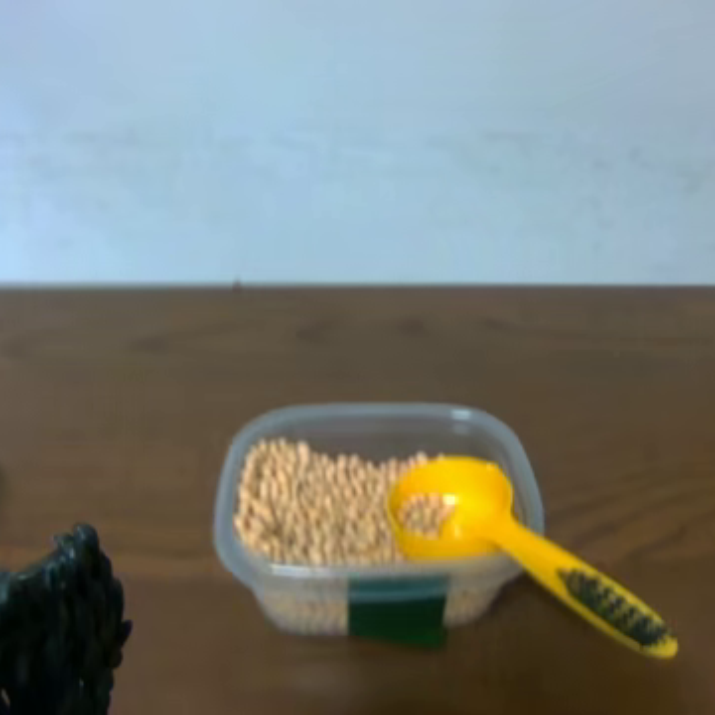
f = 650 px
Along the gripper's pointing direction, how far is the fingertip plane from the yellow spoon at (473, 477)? About 21.8 cm.
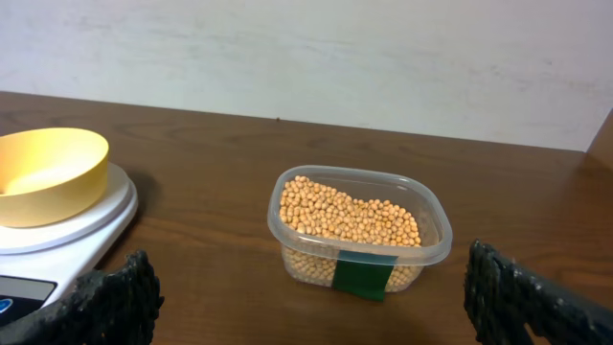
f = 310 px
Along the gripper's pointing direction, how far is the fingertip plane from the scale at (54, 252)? About 13.9 cm.
